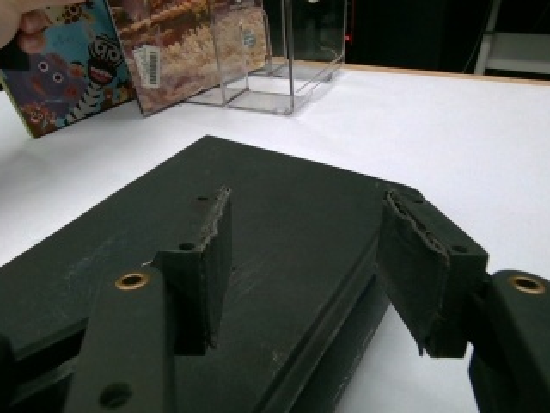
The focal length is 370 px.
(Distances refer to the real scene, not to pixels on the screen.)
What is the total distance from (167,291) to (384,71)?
44.4cm

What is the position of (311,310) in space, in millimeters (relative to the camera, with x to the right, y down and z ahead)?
(13, 37, 135)

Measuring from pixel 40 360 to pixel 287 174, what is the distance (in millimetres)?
158

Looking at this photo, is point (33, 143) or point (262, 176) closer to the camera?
point (262, 176)

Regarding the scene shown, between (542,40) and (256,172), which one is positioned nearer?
(256,172)

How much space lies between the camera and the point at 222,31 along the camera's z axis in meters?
0.37

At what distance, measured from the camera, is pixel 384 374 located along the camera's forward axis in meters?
0.15

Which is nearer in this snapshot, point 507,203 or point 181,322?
point 181,322

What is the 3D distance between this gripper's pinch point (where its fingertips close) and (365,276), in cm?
4.7

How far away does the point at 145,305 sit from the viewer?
0.06 meters

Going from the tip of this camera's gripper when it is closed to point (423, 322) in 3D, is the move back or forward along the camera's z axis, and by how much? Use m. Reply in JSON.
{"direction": "back", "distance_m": 0.033}

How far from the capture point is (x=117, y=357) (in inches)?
2.07

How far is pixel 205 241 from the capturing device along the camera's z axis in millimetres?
76

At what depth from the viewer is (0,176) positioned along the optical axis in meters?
0.32

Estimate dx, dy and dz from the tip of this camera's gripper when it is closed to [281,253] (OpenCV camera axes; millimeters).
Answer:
(-7, 14, 47)

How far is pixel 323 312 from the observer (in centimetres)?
13.4

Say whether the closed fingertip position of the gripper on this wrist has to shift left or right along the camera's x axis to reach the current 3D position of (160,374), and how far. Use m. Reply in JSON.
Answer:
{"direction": "left", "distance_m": 0.024}

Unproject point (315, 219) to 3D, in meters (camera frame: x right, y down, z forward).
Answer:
(0.019, 0.006, 0.176)

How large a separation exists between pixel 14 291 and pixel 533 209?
0.915ft

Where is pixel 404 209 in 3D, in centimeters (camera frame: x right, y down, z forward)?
(3.2, 0.1, 9.1)

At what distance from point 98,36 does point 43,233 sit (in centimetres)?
24.3

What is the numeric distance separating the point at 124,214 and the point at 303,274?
4.06 inches

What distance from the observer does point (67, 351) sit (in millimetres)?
67

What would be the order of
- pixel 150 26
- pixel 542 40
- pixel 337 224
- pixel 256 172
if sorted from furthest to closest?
pixel 542 40
pixel 150 26
pixel 256 172
pixel 337 224

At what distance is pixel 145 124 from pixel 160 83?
1.87 inches

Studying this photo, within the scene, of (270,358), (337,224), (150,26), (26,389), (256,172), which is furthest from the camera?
(150,26)

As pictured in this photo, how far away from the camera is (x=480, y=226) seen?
217 millimetres
